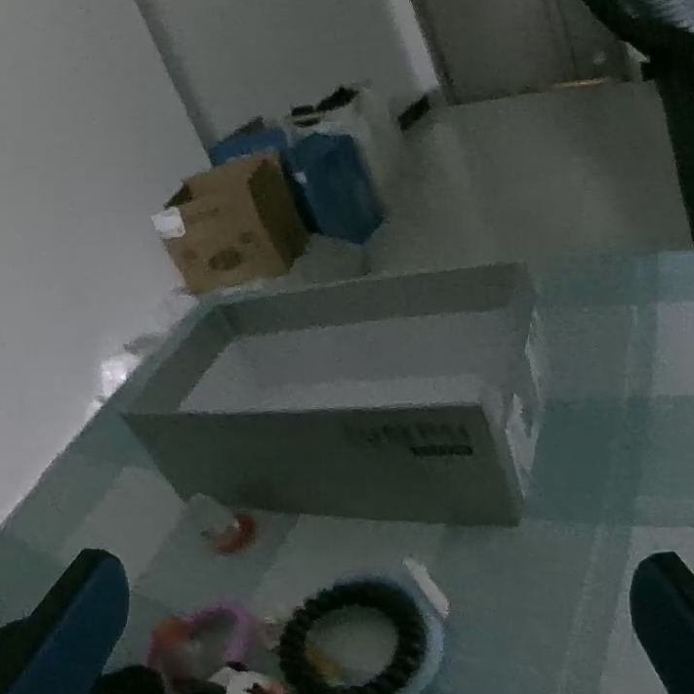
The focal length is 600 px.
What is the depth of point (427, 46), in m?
2.295
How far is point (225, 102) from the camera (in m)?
1.464
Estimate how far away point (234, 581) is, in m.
0.246
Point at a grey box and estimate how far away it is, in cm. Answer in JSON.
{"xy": [374, 383], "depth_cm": 32.3}
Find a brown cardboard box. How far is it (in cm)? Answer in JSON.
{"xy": [232, 224], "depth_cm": 117.8}
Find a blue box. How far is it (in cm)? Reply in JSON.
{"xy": [342, 206], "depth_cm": 144.9}
